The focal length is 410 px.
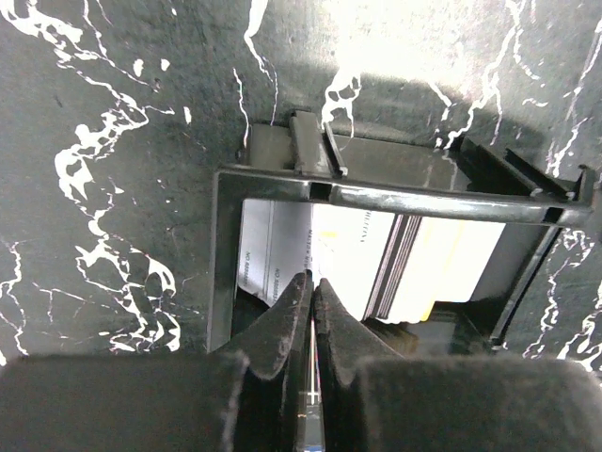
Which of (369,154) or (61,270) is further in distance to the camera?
(61,270)

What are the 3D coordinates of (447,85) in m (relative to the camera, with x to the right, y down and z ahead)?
(0.072, -0.069, 0.197)

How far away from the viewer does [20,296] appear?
250mm

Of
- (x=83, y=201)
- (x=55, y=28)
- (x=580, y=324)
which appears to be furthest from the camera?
(x=580, y=324)

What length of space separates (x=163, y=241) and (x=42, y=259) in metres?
0.07

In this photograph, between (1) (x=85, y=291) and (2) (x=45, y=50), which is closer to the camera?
(2) (x=45, y=50)

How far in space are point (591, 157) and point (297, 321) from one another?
21.9cm

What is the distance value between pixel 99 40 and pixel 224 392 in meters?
0.19

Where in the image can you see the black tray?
[227,245]

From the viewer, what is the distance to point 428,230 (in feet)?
0.63

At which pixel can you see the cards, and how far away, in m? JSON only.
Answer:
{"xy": [350, 255], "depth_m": 0.190}

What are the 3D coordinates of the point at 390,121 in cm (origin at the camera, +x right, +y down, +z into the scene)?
(4.6, -5.3, 20.6)

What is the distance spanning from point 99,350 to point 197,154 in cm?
16.3

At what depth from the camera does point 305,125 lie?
17.8cm

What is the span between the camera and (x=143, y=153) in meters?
0.21

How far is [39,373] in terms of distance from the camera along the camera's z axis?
3.3 centimetres

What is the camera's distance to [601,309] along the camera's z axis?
0.961 ft

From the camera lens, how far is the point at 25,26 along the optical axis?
174mm

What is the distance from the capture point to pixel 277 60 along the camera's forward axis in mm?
187
